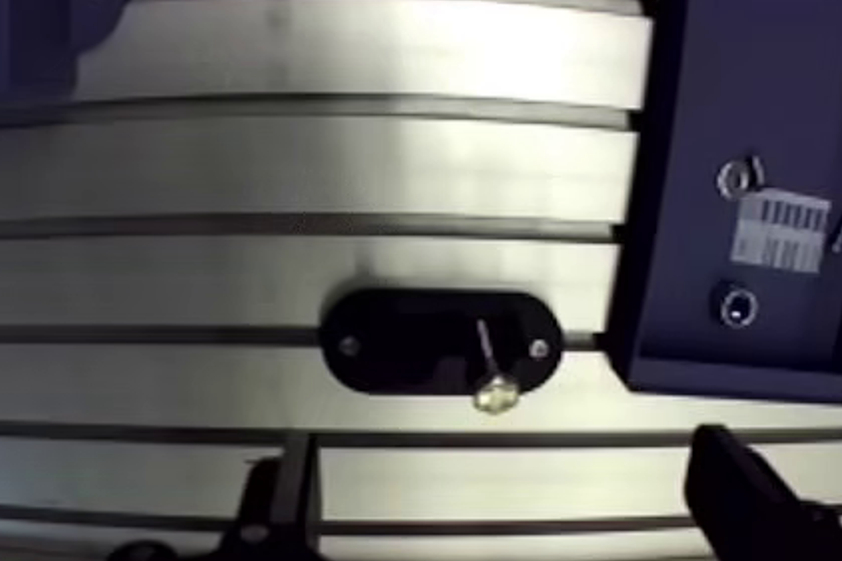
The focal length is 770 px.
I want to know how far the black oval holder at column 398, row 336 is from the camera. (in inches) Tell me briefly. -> Depth: 12.6 inches.
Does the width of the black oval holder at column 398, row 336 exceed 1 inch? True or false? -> true
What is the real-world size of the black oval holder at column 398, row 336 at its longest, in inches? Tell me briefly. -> About 4.1 inches, I think.
